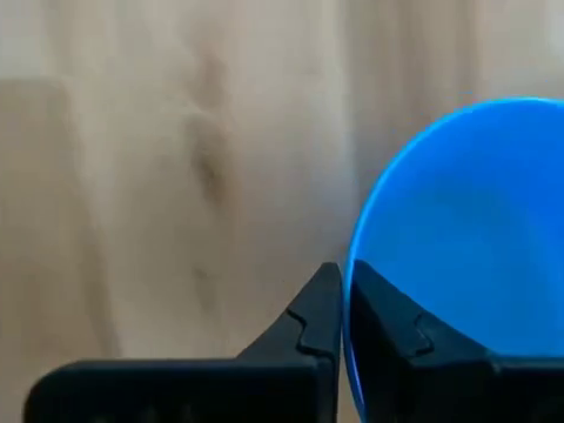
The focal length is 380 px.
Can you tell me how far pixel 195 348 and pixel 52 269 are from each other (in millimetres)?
52

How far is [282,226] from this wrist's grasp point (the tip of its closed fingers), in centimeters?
3.5

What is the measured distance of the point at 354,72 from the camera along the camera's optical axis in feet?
0.445

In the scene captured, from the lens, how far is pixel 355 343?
89 mm

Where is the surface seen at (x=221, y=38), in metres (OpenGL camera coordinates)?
(-0.020, 0.058, -0.129)

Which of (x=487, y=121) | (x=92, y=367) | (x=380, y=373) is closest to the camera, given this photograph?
(x=92, y=367)

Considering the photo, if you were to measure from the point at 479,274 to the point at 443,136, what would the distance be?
5.6cm

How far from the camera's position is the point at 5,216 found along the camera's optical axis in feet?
0.401

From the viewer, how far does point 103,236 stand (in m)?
0.126

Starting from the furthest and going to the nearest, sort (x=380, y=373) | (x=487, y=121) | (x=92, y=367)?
(x=487, y=121), (x=380, y=373), (x=92, y=367)

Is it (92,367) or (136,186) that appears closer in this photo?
(92,367)

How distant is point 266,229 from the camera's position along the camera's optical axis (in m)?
0.134

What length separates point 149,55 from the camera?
12.6cm

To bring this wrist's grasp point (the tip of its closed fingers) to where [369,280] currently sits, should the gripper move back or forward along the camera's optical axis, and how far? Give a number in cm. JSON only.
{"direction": "back", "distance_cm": 1.8}

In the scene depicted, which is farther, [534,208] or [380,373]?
[534,208]

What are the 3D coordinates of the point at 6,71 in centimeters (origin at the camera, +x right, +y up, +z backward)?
(-8.3, 4.3, -12.0)

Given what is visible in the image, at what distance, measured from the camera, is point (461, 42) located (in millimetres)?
141

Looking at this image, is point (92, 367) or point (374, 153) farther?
point (374, 153)

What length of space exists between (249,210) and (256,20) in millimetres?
65

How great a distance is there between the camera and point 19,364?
12.5 cm

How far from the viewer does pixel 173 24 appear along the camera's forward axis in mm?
126

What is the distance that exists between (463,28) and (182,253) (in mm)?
134

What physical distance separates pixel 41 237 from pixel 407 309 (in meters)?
0.112

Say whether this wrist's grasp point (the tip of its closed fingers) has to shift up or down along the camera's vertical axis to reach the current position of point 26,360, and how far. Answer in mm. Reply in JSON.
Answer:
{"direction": "down", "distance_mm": 28}

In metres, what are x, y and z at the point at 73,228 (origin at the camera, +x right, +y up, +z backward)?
(-0.066, -0.005, -0.125)

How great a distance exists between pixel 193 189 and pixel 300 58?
0.193ft

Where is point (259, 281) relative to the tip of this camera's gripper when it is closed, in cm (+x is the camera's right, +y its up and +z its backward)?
(-2.7, -0.6, -2.6)
